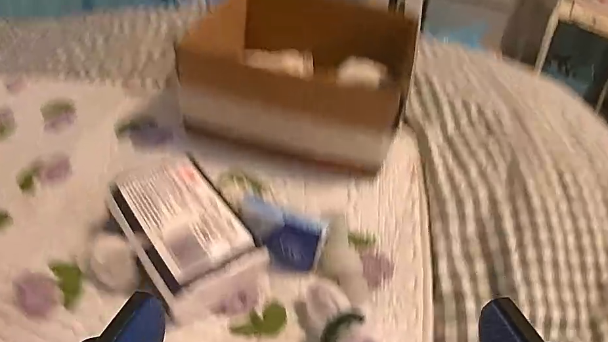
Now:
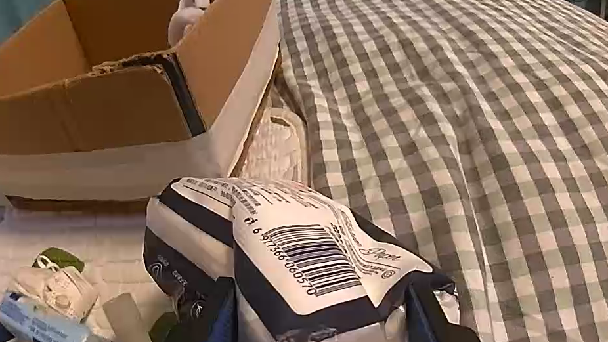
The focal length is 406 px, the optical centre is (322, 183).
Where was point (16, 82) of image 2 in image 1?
[213, 38]
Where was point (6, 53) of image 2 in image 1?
[214, 13]
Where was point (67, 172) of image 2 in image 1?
[285, 126]
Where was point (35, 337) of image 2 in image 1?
[287, 224]
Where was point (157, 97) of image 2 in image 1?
[388, 109]
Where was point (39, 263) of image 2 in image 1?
[230, 180]
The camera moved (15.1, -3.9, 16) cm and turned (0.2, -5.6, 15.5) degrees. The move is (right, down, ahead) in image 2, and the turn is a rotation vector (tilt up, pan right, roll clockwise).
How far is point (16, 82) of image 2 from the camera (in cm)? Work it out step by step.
Match in image 1: (213, 38)
Lens distortion: too large to triangulate
Depth by eye ≈ 27.5 cm
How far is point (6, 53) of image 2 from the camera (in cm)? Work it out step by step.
Match in image 1: (214, 13)
Lens distortion: too large to triangulate
Depth by eye ≈ 25.9 cm
